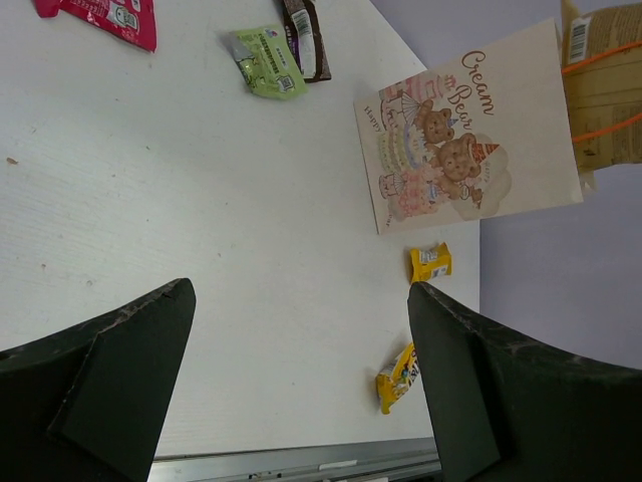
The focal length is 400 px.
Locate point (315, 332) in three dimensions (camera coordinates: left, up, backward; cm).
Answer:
(-0.3, -11.0, -49.4)

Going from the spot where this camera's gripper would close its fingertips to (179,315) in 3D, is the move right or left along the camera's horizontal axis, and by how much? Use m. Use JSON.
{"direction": "left", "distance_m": 0.041}

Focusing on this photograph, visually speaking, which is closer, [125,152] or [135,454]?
[135,454]

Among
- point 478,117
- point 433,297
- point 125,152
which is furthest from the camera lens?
point 478,117

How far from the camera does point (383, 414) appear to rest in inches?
22.65

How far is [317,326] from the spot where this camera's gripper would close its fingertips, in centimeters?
35.9

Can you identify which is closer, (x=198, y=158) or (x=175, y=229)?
(x=175, y=229)

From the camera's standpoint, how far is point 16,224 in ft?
0.936

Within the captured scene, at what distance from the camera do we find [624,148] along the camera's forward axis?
1.350ft

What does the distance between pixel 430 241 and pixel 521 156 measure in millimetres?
282

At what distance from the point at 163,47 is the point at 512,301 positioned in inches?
32.86

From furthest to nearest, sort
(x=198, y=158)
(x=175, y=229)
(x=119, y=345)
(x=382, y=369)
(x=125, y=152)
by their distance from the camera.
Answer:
1. (x=382, y=369)
2. (x=198, y=158)
3. (x=175, y=229)
4. (x=125, y=152)
5. (x=119, y=345)

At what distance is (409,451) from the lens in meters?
0.618

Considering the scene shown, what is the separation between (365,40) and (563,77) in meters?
0.329

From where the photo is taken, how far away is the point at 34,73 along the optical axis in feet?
0.996

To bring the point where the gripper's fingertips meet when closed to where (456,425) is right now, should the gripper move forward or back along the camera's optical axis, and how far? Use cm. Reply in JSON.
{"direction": "back", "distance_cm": 5.1}

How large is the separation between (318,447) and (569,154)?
0.453 meters

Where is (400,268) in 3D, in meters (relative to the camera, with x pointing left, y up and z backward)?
(-0.144, -0.039, -0.650)

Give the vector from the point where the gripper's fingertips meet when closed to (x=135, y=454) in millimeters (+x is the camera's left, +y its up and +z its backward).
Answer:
(42, -39, 46)

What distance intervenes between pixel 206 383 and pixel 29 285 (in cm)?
17.5

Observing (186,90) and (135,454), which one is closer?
(135,454)

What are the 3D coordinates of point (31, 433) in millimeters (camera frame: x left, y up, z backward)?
(48, -32, -66)

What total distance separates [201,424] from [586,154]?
0.498m

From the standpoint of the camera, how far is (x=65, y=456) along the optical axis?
76 mm

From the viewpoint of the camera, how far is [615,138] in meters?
0.413

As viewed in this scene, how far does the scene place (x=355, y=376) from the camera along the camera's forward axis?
54.0 centimetres

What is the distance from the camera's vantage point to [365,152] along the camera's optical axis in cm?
61.0
